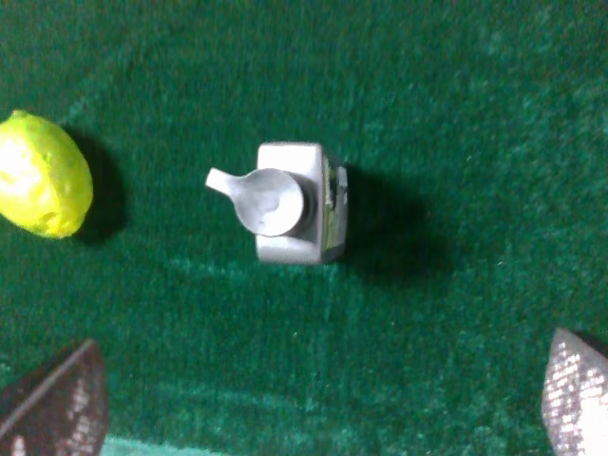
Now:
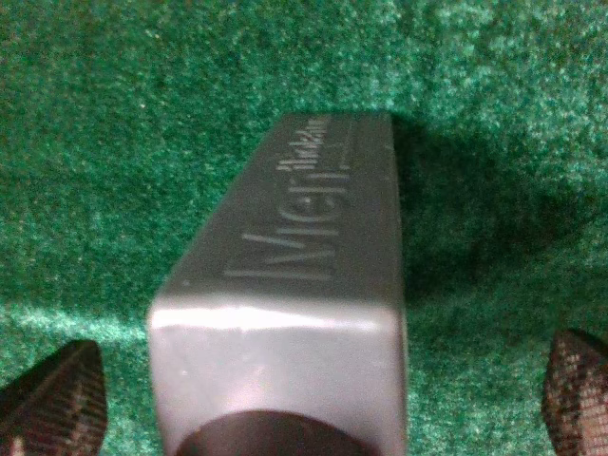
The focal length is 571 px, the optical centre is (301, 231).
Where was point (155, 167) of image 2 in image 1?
hidden
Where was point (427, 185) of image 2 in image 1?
[361, 196]
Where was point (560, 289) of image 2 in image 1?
[422, 248]
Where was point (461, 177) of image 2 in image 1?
[375, 192]
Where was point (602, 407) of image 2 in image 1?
moved
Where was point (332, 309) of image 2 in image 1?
[304, 144]
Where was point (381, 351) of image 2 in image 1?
[315, 153]
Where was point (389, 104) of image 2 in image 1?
[346, 161]
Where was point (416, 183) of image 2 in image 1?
[357, 195]
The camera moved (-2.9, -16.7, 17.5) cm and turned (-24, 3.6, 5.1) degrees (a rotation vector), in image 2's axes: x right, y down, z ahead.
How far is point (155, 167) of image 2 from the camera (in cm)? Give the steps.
Match in image 1: hidden, so can't triangulate
Depth by eye: about 17.5 cm
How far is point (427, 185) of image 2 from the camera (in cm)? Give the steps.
Match in image 1: (361, 196)
Lens distortion: small
With the camera's turn undone = (361, 196) rotated by (24, -3.6, -5.1) degrees = (314, -70)
Shift in y = -70 - 185 = -255 px
Pixels from centre = -70 - 231 = -301 px
Depth = (focal length * move down - pixels from centre * move ahead) / shift = (571 * (-16.7) - (-301) * 17.5) / (-255) = (-9535.7 - (-5267.5)) / (-255) = -4268.2 / (-255) = 16.7 cm
